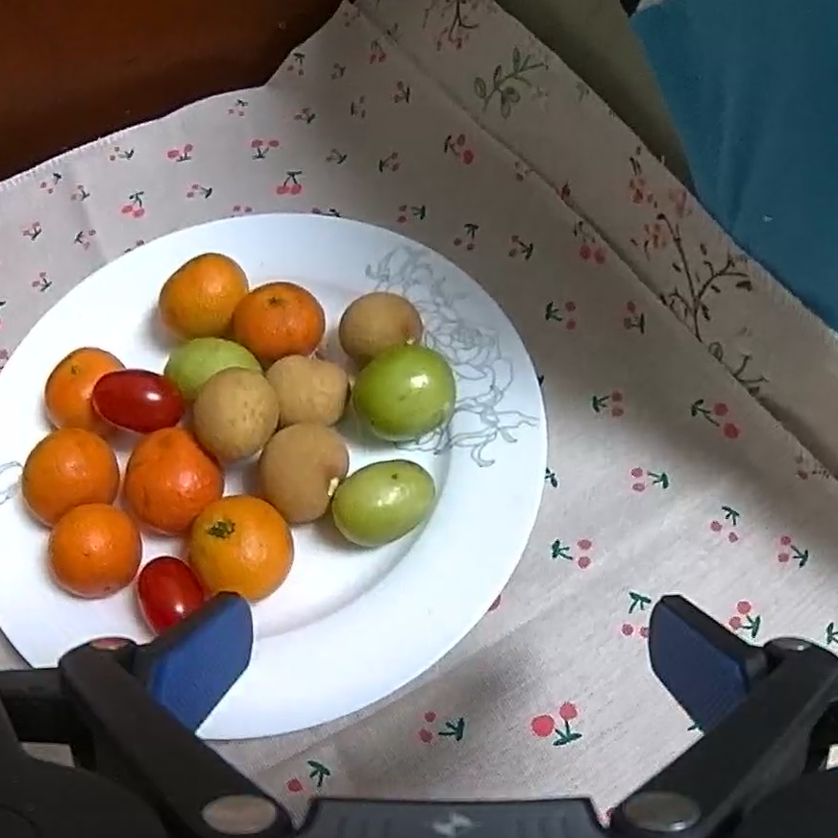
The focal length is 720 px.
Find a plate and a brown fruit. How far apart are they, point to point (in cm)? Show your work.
Plate: pixel (355, 624), depth ≈ 19.9 cm
Brown fruit: pixel (302, 468), depth ≈ 20.7 cm
Offset in the image plane ≈ 4.7 cm
Depth offset = 20.7 − 19.9 = 0.8 cm
Total distance = √(offset in the image plane² + depth offset²) = √(4.7² + 0.8²) = 4.8 cm
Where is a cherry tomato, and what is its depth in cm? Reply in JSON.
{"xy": [141, 403], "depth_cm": 21.4}
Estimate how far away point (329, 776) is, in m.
0.182
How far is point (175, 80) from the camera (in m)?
0.345
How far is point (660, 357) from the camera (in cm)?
24.1
